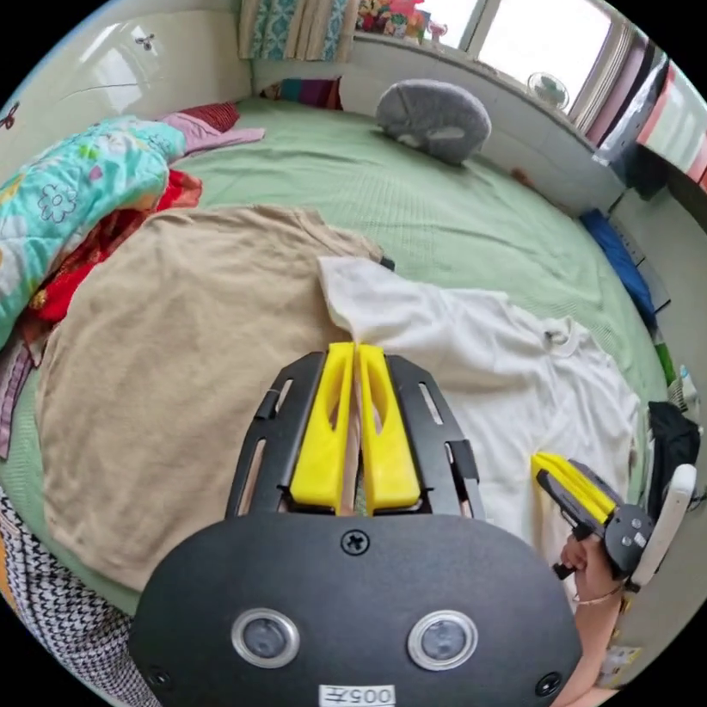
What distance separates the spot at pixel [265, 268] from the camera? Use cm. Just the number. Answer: 23.1
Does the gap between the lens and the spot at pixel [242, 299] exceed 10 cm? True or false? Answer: True
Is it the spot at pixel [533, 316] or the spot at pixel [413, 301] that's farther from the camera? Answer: spot at pixel [533, 316]
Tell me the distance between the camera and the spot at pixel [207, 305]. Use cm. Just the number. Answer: 19.0
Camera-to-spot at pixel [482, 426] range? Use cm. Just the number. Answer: 29.5
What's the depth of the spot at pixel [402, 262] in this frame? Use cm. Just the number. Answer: 39.3
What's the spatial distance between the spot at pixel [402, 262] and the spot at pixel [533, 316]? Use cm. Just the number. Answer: 29.2
